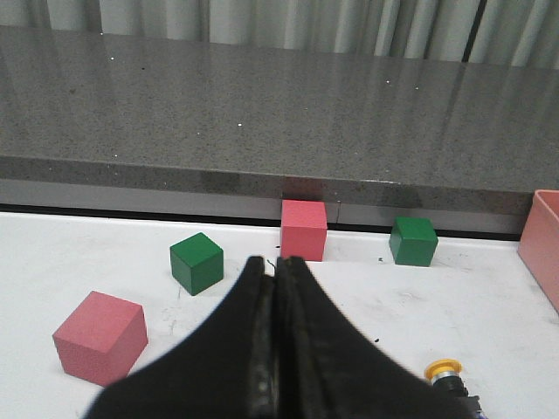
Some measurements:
Measured across, the green cube at <196, 257> comes to 0.07 m.
The real-world width of the pinkish-red cube at <101, 340> is close to 0.08 m.
From the viewpoint of this photo, the pink rectangular plastic tray is 0.58 m away.
